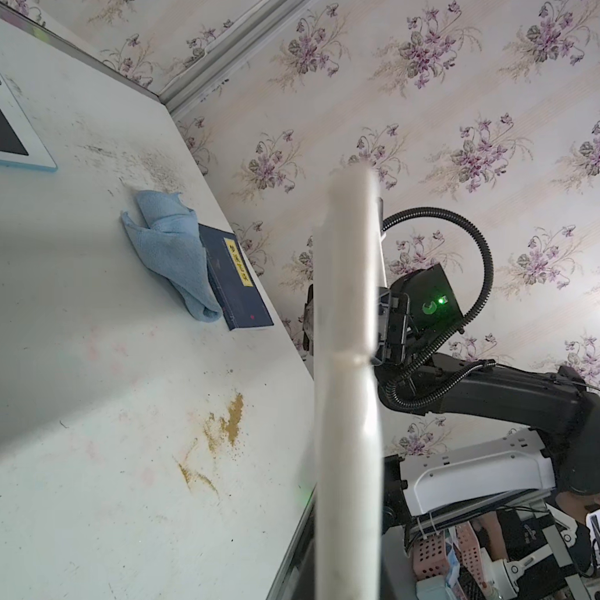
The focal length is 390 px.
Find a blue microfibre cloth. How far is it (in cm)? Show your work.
Location: (168, 244)
Opposite edges: (147, 266), (203, 246)
Size in pixels = √((203 − 147)² + (266 − 246)²) = 59 px
True size ≈ 7.8 cm
Distance = focal length × true size ÷ size in pixels = 390 × 7.8 ÷ 59 = 51.6 cm
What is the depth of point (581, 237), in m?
0.765
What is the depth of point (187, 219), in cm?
55.7
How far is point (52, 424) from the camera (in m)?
0.314
